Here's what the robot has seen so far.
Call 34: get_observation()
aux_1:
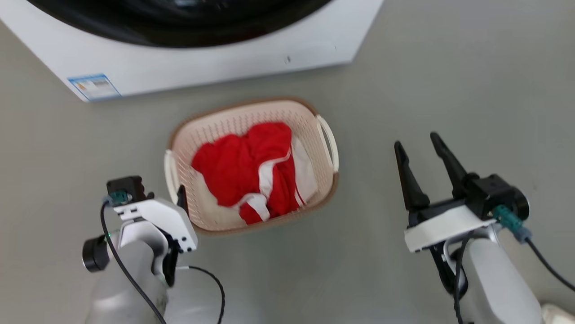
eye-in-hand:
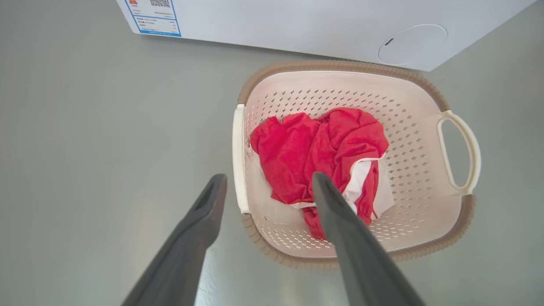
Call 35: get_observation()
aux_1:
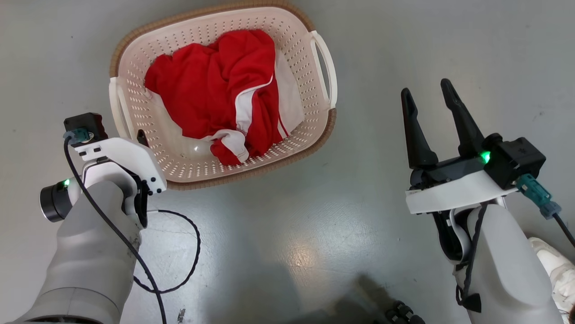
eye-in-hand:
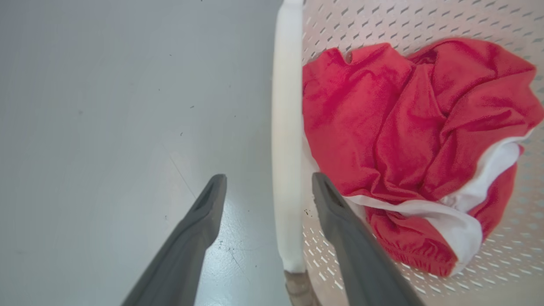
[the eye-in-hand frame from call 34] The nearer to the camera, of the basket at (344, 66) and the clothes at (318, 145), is the basket.
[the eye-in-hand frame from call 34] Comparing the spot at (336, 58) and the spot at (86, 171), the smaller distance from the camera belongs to the spot at (86, 171).
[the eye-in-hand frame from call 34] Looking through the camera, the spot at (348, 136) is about 34.1 cm away.
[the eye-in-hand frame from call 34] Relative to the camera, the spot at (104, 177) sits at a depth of 33.7 cm.
